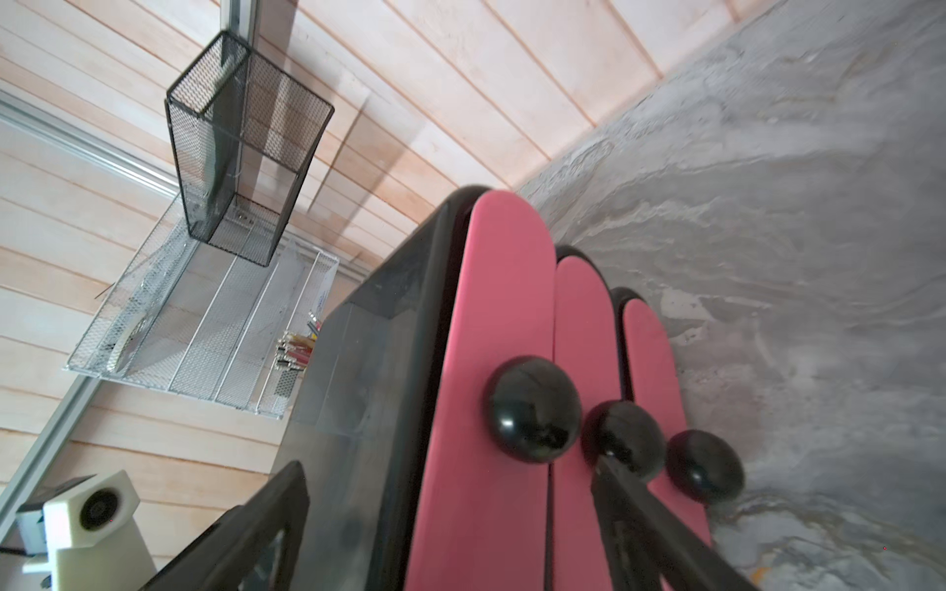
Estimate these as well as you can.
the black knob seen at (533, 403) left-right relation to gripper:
right
